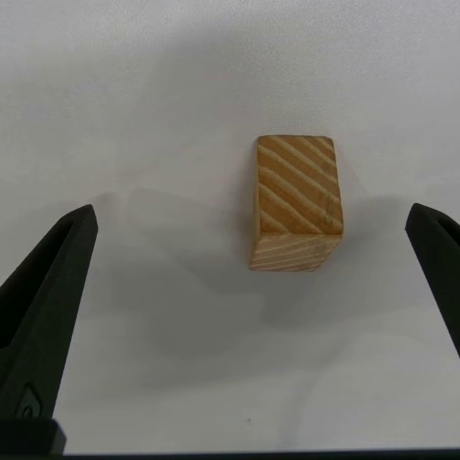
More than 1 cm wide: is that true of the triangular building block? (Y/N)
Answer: Y
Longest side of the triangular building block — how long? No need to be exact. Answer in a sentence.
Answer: Along its longest axis, the triangular building block measures 5 cm.
